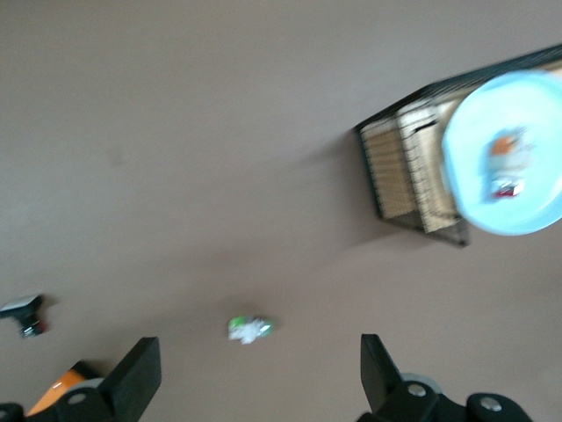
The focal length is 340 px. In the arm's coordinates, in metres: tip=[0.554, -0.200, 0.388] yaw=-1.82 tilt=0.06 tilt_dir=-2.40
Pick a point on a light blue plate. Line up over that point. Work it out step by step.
Light blue plate: at (518, 98)
Going straight down, the gripper lands at: (264, 223)
Gap right in the image ≈ 0.301 m
Gap up in the image ≈ 0.162 m
Image right, in the arm's axes = (cos(yaw), sin(yaw)) = (cos(-1.82), sin(-1.82)) = (-0.247, -0.969)
Image up, in the arm's axes = (-sin(yaw), cos(yaw)) = (0.969, -0.247)
Move = gap right × image right + gap up × image up = 0.301 × (-0.247, -0.969) + 0.162 × (0.969, -0.247) = (0.083, -0.332) m
Target = tip + move = (0.554, -0.200) + (0.083, -0.332) = (0.637, -0.532) m
Length of the move = √(0.083² + (-0.332)²) = 0.342 m
Lined up to begin with (within 0.02 m)? 0.342 ≥ 0.02, so no
